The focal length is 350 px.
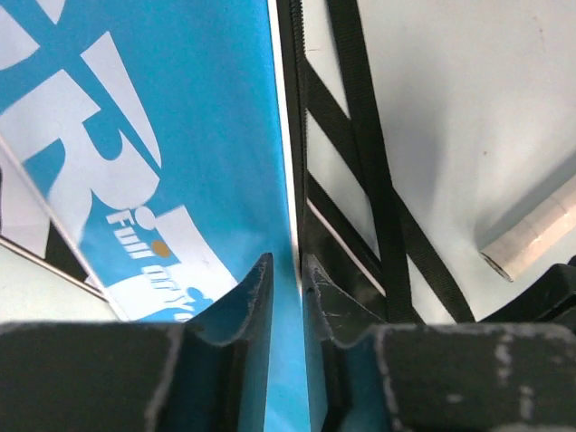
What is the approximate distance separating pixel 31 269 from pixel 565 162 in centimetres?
39.5

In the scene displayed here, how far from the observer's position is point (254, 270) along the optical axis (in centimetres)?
12.1

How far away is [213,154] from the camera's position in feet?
0.624

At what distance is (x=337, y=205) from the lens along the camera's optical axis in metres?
0.255

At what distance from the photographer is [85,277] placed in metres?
0.248

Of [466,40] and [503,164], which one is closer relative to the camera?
[466,40]

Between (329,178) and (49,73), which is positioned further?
(329,178)

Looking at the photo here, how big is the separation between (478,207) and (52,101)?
0.287 meters

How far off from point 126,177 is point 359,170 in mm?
151

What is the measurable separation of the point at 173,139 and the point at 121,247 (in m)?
0.081

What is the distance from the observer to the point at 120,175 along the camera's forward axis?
0.684 feet

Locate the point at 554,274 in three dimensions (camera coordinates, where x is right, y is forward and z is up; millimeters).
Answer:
(119, 155, -26)

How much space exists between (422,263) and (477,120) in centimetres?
11.0

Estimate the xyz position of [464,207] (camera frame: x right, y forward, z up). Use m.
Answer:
(0.132, 0.262, 0.006)

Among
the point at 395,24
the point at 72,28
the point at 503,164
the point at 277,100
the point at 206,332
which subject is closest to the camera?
the point at 206,332

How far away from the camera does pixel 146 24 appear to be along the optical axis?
176 mm

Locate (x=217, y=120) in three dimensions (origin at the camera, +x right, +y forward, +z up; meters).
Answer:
(-0.036, 0.182, 0.049)

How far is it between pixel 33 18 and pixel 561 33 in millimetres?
322

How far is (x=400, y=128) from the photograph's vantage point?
0.802ft

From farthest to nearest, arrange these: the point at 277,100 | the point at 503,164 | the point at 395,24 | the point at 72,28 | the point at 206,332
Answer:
the point at 503,164, the point at 395,24, the point at 72,28, the point at 277,100, the point at 206,332

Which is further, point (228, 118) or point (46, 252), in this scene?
point (46, 252)

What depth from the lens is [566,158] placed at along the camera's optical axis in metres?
0.258

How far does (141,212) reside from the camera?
21.5 cm
